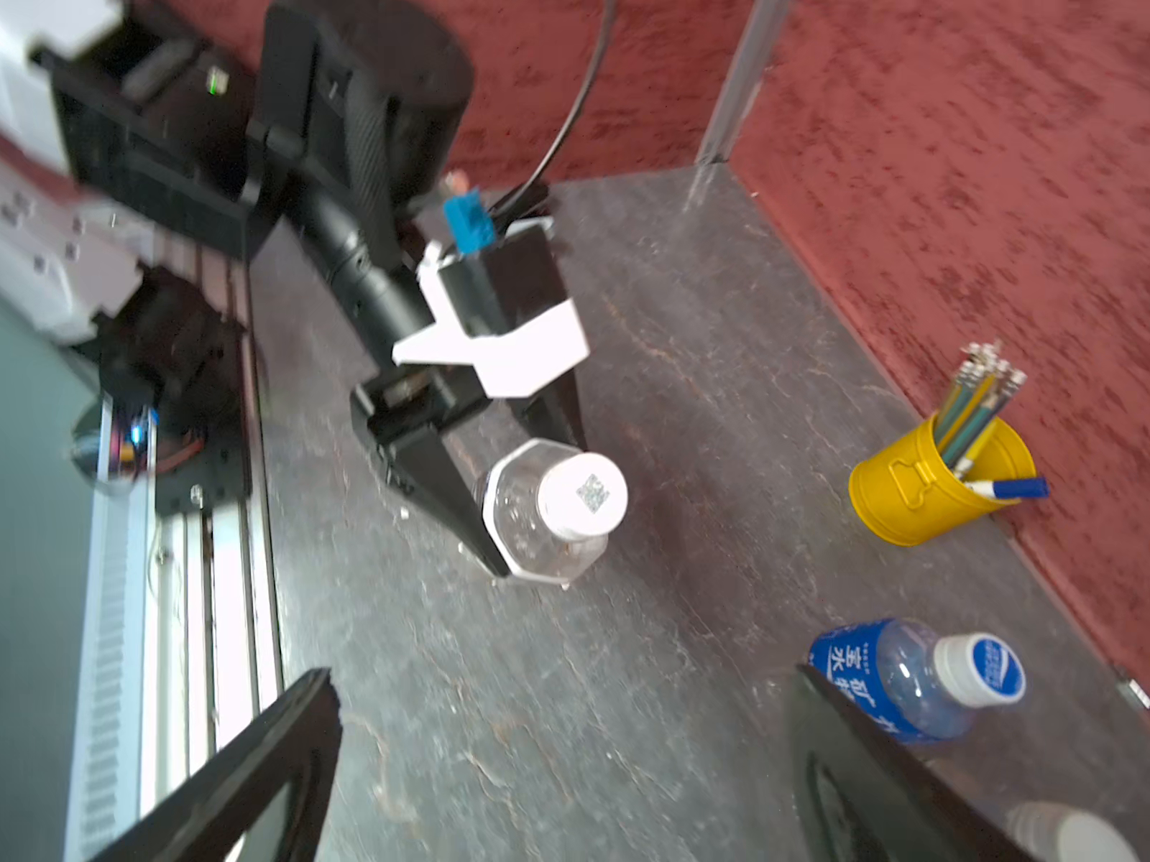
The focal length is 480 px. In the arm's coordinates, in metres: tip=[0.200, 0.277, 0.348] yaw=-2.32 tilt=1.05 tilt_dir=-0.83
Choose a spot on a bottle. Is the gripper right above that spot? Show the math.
Bottle: pixel (918, 677)
Going straight down, the gripper lands at: (500, 748)
Error right in the image ~ 0.223 m
Error up in the image ~ 0.029 m
Image right, in the arm's axes = (cos(yaw), sin(yaw)) = (cos(-2.32), sin(-2.32)) = (-0.681, -0.732)
Image up, in the arm's axes = (-sin(yaw), cos(yaw)) = (0.732, -0.681)
Move = error right * image right + error up * image up = 0.223 * (-0.681, -0.732) + 0.029 * (0.732, -0.681) = (-0.131, -0.183) m
Goal = tip + move = (0.200, 0.277) + (-0.131, -0.183) = (0.069, 0.094) m
Distance to move = sqrt((-0.131)**2 + (-0.183)**2) = 0.225 m
Lined up (within 0.02 m)? 0.225 >= 0.02, so no
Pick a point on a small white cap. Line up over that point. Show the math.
Small white cap: pixel (1053, 830)
Going straight down, the gripper lands at: (500, 748)
Error right in the image ~ 0.244 m
Error up in the image ~ -0.032 m
Image right, in the arm's axes = (cos(yaw), sin(yaw)) = (cos(-2.32), sin(-2.32)) = (-0.681, -0.732)
Image up, in the arm's axes = (-sin(yaw), cos(yaw)) = (0.732, -0.681)
Move = error right * image right + error up * image up = 0.244 * (-0.681, -0.732) + (-0.032) * (0.732, -0.681) = (-0.190, -0.157) m
Goal = tip + move = (0.200, 0.277) + (-0.190, -0.157) = (0.010, 0.120) m
Distance to move = sqrt((-0.190)**2 + (-0.157)**2) = 0.246 m
Already lined up (within 0.02 m)? 0.246 >= 0.02, so no
